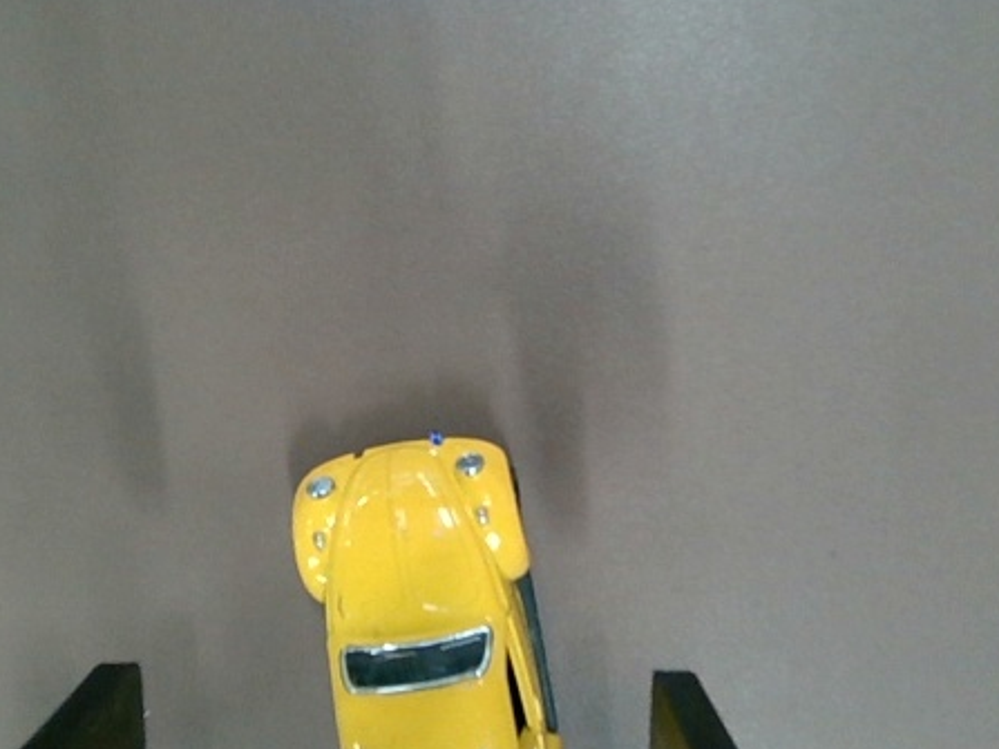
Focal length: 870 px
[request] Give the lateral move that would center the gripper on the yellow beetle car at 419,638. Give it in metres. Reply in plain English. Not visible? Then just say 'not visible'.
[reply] For the fingers to line up with the yellow beetle car at 419,638, the hand should shift 0.003 m right.
